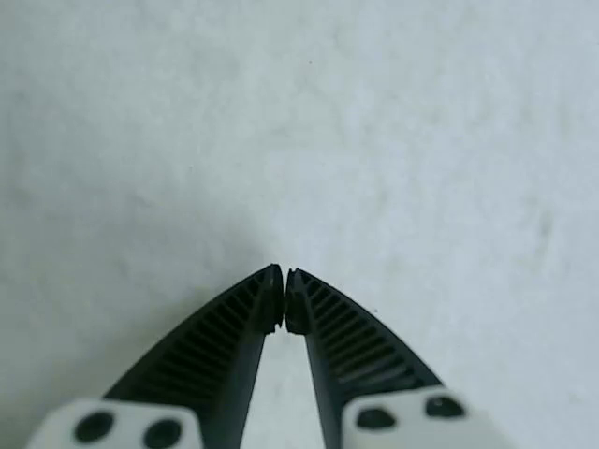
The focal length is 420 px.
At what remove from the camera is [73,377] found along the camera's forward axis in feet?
0.46

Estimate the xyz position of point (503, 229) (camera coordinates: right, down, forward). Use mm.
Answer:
(81, 2, 177)

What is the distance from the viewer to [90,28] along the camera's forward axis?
0.14 meters

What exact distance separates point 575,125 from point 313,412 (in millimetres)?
162

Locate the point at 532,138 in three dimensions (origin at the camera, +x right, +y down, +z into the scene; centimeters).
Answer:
(9.3, -3.6, 17.7)

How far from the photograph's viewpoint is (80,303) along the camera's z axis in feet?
0.46

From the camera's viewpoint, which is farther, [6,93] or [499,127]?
[499,127]

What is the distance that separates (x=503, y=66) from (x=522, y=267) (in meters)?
0.08

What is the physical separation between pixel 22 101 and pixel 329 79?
0.330 ft

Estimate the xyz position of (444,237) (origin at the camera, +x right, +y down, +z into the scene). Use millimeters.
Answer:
(54, 5, 171)

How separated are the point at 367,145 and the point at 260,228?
51 mm

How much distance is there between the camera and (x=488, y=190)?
6.85 inches

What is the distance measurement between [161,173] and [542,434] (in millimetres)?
198

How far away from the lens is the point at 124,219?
140 mm

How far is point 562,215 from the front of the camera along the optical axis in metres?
0.18

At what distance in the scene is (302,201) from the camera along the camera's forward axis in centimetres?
15.5

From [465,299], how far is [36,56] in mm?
177

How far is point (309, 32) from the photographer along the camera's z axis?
0.498 feet

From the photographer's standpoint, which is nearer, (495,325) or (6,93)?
(6,93)

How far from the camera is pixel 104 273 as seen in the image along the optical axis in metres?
0.14
